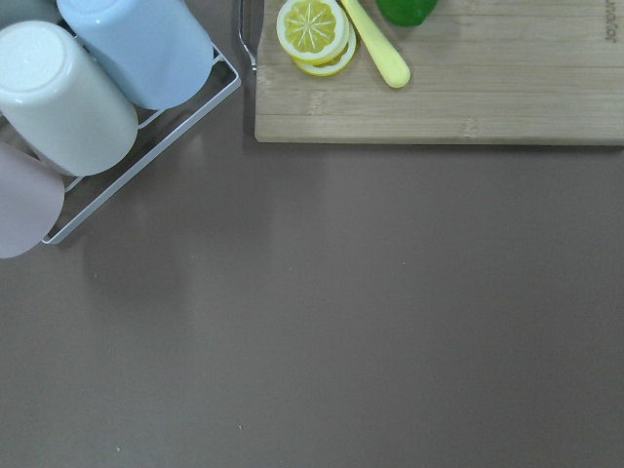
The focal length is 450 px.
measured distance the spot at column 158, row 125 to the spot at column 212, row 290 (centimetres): 15.8
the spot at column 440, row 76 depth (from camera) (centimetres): 39.5
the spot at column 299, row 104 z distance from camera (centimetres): 39.7
